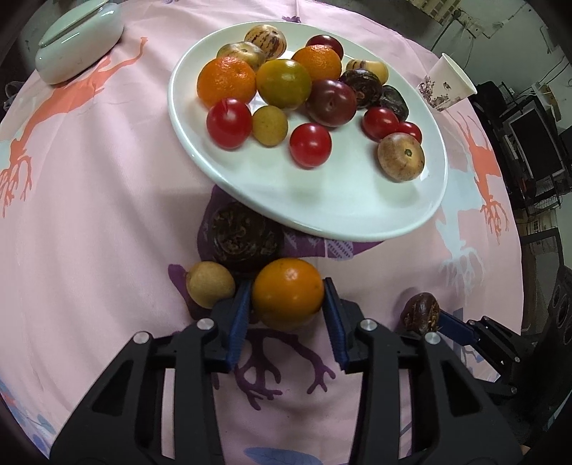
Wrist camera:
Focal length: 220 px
Estimate the distance between the camera and the point at [451, 176]. Reply in plain English. -> From the viewpoint of this photo, the point at [451, 176] is 21.3 centimeters away.
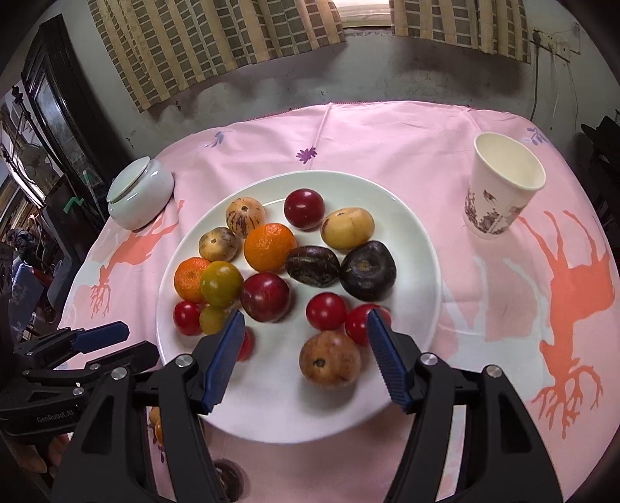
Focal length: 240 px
Estimate the distance between the camera and the point at [300, 436]. Reply in plain English. -> From the viewpoint of this photo, the point at [300, 436] is 11.8 centimeters away.
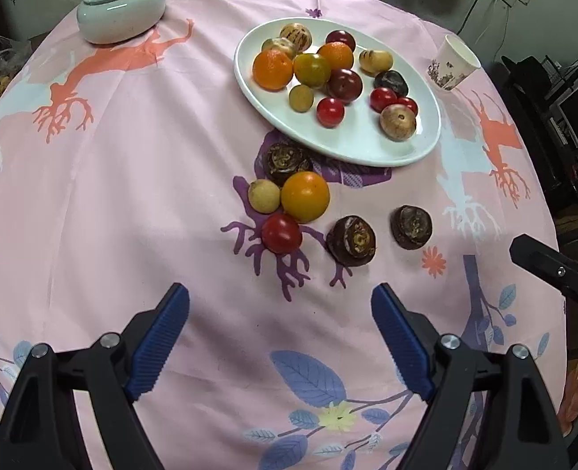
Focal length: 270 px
Estimate the distance between the camera and the point at [189, 0]. Reply in plain English. -> From the viewpoint of this photo, the point at [189, 0] is 29.9 centimeters away.
